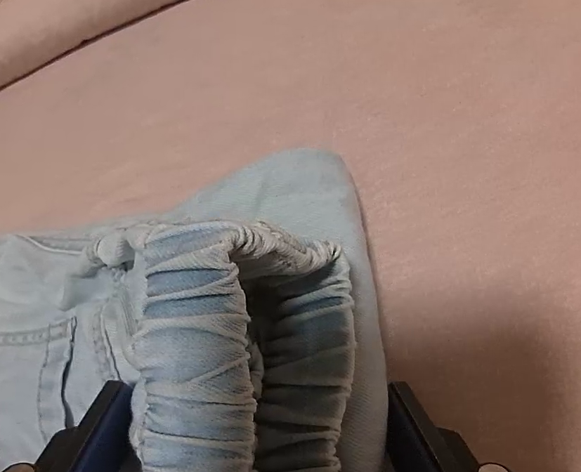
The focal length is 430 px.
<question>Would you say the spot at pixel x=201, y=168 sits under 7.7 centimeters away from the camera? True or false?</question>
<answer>false</answer>
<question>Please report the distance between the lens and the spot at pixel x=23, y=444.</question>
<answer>Its depth is about 11.4 centimeters.</answer>
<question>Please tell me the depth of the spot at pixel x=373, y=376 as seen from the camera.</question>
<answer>Around 9.8 centimeters.</answer>
